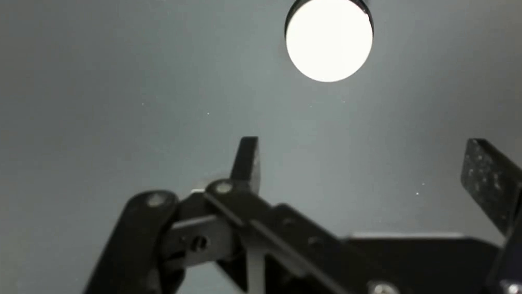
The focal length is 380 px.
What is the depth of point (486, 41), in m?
0.347
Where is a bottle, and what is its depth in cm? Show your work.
Location: (329, 39)
Edge pixels: (284, 32), (373, 32)
Size in pixels = 373 - 284 = 89 px
True size ≈ 5.7 cm
Depth = focal length × true size / size in pixels = 380 × 5.7 / 89 = 24.3 cm
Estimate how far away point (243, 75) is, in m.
0.383
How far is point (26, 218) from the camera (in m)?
0.482
